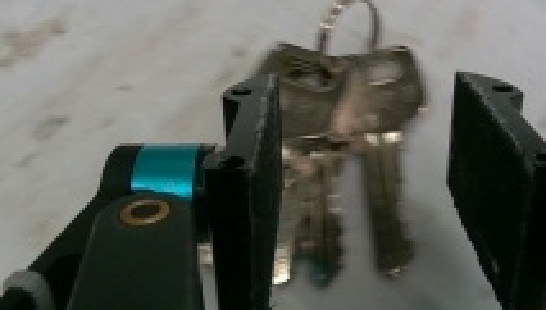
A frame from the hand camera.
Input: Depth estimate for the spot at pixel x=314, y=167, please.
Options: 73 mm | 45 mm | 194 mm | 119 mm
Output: 119 mm
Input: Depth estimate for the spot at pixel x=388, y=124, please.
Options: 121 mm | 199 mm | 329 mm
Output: 121 mm
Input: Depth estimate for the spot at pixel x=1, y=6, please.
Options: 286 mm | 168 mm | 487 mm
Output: 168 mm
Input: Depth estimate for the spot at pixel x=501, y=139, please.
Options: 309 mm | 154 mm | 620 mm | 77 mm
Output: 77 mm
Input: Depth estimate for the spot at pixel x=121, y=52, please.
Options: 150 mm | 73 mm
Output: 150 mm
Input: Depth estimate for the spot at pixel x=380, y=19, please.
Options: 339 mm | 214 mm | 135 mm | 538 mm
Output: 135 mm
